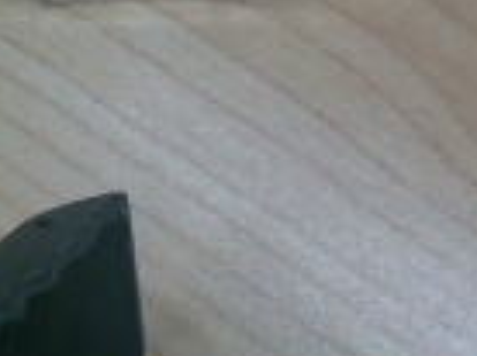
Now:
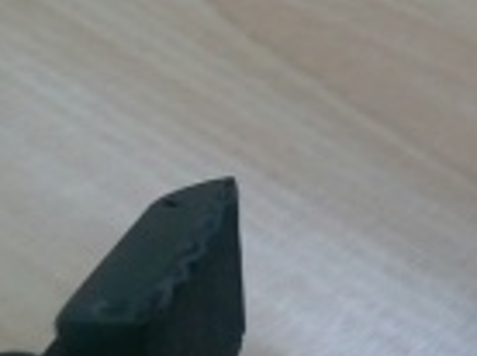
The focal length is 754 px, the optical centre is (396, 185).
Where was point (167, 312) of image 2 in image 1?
on the gripper
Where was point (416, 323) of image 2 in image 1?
out of view
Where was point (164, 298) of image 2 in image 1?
on the gripper
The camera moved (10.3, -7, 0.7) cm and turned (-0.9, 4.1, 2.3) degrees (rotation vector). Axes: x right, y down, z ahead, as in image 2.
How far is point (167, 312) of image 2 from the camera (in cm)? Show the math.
Match in image 1: it moves with the camera, so can't triangulate
Depth ~ 7.0 cm
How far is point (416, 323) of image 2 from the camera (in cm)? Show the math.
Match in image 1: out of view, so can't triangulate
Depth ~ 13.2 cm
